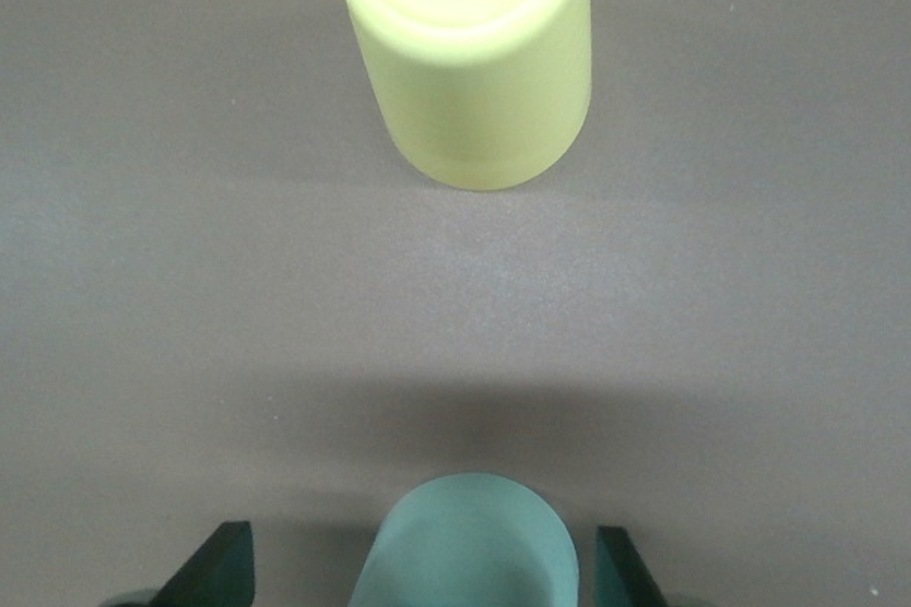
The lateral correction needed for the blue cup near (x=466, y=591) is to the right.
